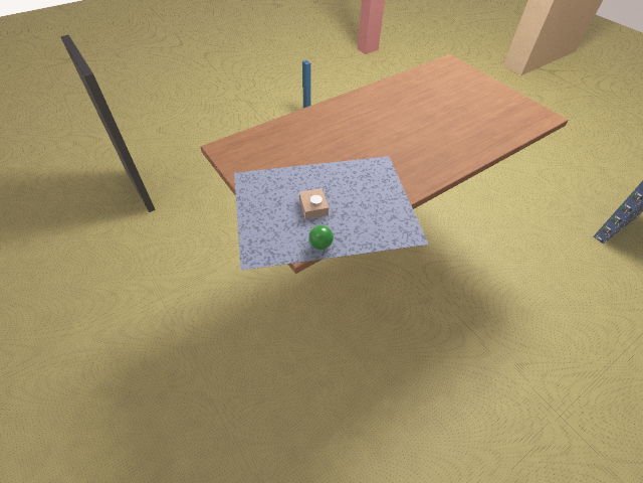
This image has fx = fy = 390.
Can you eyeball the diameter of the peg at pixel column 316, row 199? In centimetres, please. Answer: 3.4
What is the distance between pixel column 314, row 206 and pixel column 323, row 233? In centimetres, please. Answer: 13.3
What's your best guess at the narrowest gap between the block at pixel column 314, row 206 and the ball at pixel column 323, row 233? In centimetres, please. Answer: 6.9
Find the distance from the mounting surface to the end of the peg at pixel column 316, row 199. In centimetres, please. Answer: 1.3
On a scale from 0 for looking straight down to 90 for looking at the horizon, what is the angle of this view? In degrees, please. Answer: 39
